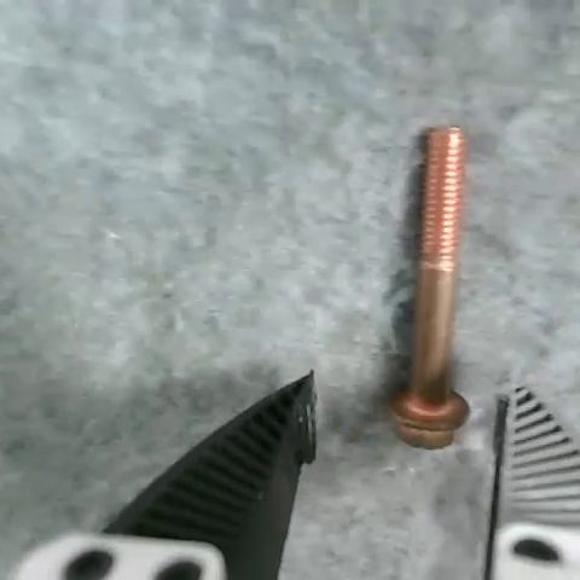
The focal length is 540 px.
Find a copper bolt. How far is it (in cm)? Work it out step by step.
Pixel: (435, 278)
Edges: (430, 128), (430, 447)
Span in the image = 447 − 128 = 319 px
Physical span ≈ 7.6 cm
Depth = focal length × physical span ÷ span in the image = 540 × 7.6 ÷ 319 = 12.9 cm
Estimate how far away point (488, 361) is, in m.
0.14
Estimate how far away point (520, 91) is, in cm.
11.3
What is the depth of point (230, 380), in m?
0.15
